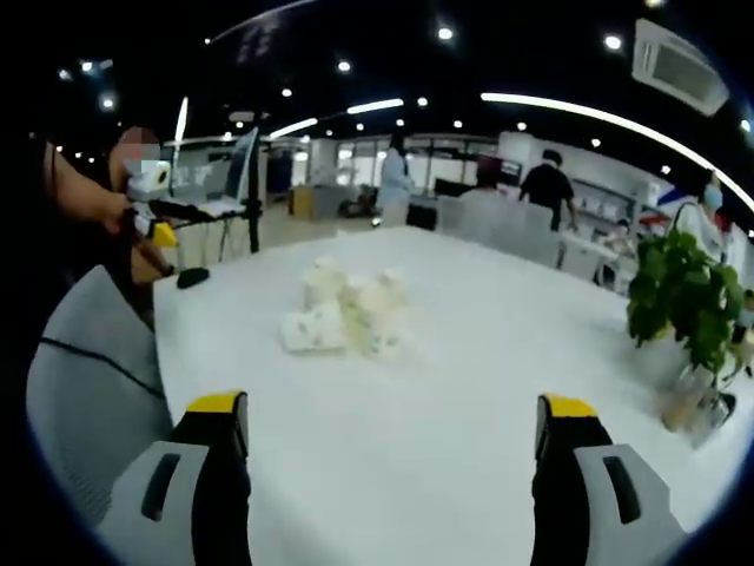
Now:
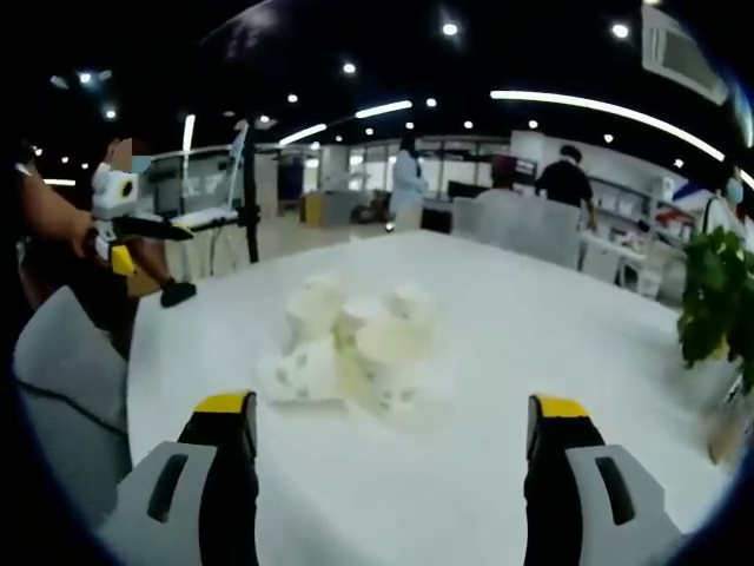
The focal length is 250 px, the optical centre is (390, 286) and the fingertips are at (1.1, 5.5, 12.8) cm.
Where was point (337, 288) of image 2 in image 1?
[339, 270]
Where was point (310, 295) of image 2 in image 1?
[320, 272]
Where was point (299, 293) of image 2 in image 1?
[310, 270]
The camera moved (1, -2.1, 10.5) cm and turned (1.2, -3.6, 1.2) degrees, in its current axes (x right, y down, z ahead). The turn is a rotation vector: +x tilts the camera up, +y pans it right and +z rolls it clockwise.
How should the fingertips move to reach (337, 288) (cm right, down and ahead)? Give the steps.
Match in image 1: (339, 270)
Lens distortion: small
Without the rotation = (339, 270) rotated by (-1.2, 3.6, -1.2) degrees = (355, 276)
Parallax in x = 355 − 337 = 18 px
Pixels from centre = 355 − 390 = -35 px
Depth = (focal length × move right − pixels from centre × move ahead) ÷ parallax = (250 × 1 − (-35) × 10.5) ÷ 18 = (250 − (-367.5)) ÷ 18 = 617.5 ÷ 18 = 34.3 cm
Right of the camera = (x − centre x) × depth ÷ focal length = (337 − 390) × 34.3 ÷ 250 = -7.3 cm
Down from the camera = (y − centre y) × depth ÷ focal length = (288 − 286) × 34.3 ÷ 250 = 0.3 cm
From the fingertips = (right, down, depth) − fingertips = (-7.3, 0.3, 34.3) − (1.1, 5.5, 12.8) = (-8.4, -5.2, 21.5) cm
Between the fingers? no
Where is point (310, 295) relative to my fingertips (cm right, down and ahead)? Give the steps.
Match in image 1: (320, 272)
Lens distortion: small
Without the rotation = (320, 272) rotated by (-1.2, 3.6, -1.2) degrees = (337, 279)
Parallax in x = 337 − 310 = 27 px
Pixels from centre = 337 − 390 = -53 px
Depth = (focal length × move right − pixels from centre × move ahead) ÷ parallax = (250 × 1 − (-53) × 10.5) ÷ 27 = (250 − (-556.5)) ÷ 27 = 806.5 ÷ 27 = 29.9 cm
Right of the camera ≈ -9.9 cm
Down from the camera ≈ 1.1 cm
From the fingertips = (right, down, depth) − fingertips = (-9.9, 1.1, 29.9) − (1.1, 5.5, 12.8) = (-11.0, -4.4, 17.1) cm
Between the fingers? no
